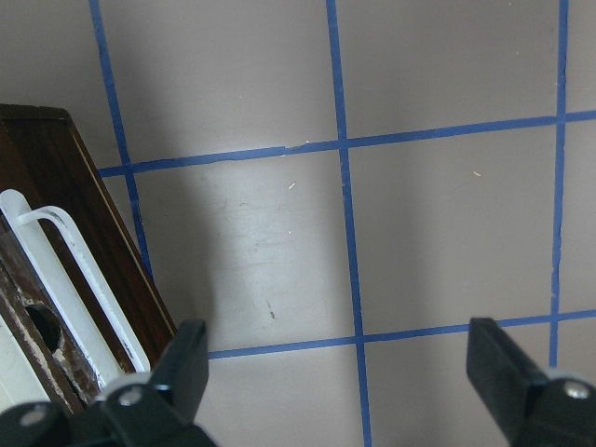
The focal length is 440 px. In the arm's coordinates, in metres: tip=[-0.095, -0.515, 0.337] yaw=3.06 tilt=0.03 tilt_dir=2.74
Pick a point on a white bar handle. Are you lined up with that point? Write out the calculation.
White bar handle: pixel (21, 219)
Spot straight below the gripper: (314, 193)
Gap right in the image ≈ -0.219 m
Gap up in the image ≈ 0.010 m, ignoring height (the point only appears below the landing spot because of the viewpoint)
Image right, in the arm's axes = (cos(yaw), sin(yaw)) = (cos(3.06), sin(3.06)) = (-0.997, 0.082)
Image up, in the arm's axes = (-sin(yaw), cos(yaw)) = (-0.082, -0.997)
Move = gap right × image right + gap up × image up = -0.219 × (-0.997, 0.082) + 0.010 × (-0.082, -0.997) = (0.218, -0.028) m
New position = tip + move = (-0.095, -0.515) + (0.218, -0.028) = (0.123, -0.543) m
Length of the move = √(0.218² + (-0.028)²) = 0.220 m
Lined up (within 0.02 m)? 0.220 ≥ 0.02, so no
